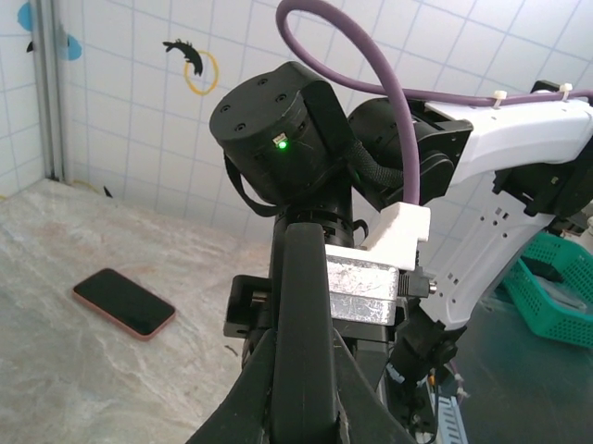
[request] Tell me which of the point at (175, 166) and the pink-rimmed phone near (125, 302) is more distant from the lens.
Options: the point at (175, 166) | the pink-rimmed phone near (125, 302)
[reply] the point at (175, 166)
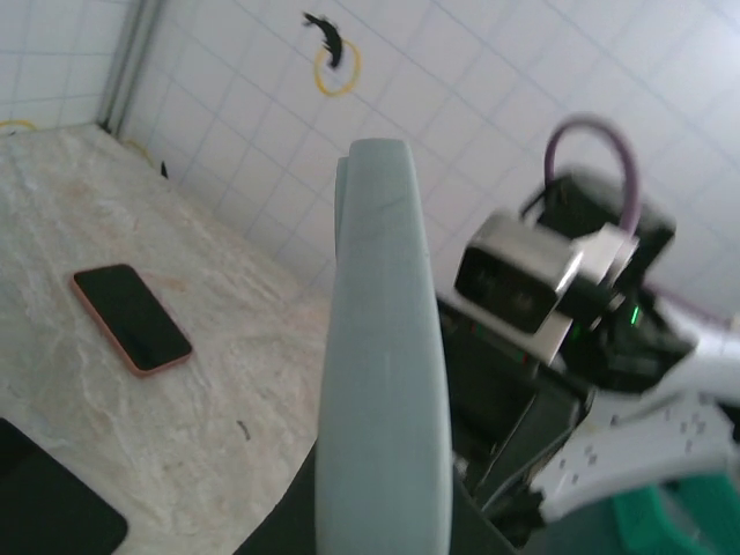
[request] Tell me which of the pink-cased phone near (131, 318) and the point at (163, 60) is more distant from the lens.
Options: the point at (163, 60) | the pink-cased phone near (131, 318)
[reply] the point at (163, 60)
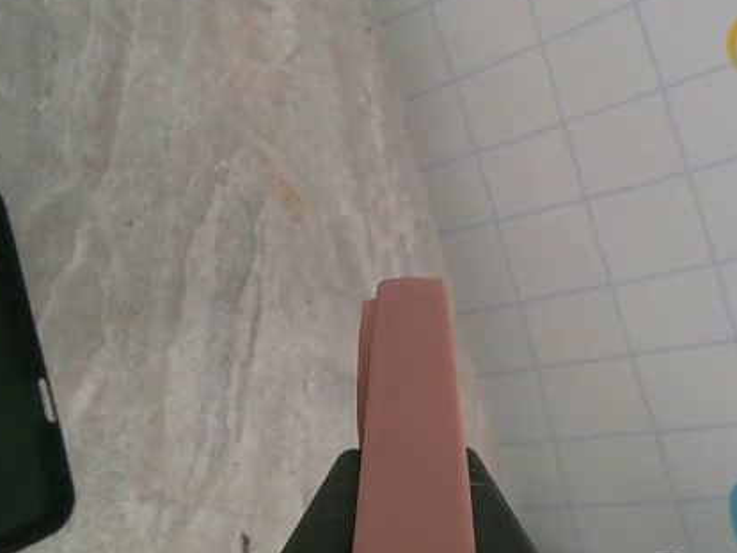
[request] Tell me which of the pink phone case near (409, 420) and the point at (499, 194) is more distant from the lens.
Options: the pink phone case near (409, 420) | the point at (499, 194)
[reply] the point at (499, 194)
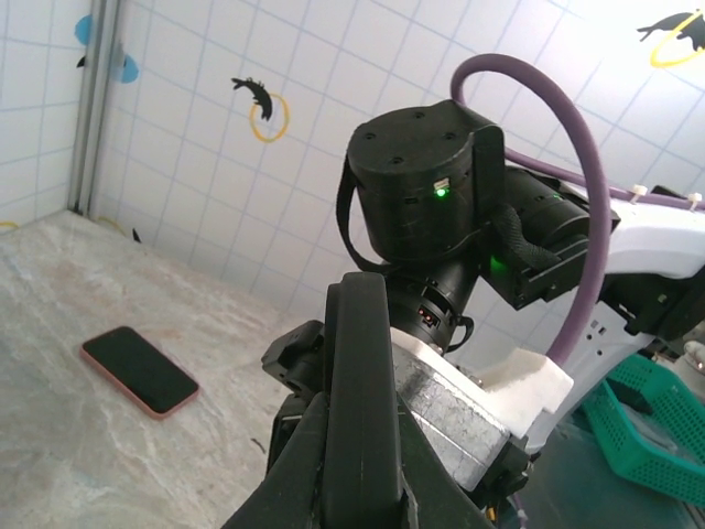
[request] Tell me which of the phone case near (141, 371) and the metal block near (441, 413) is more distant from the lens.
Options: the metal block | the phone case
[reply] the phone case
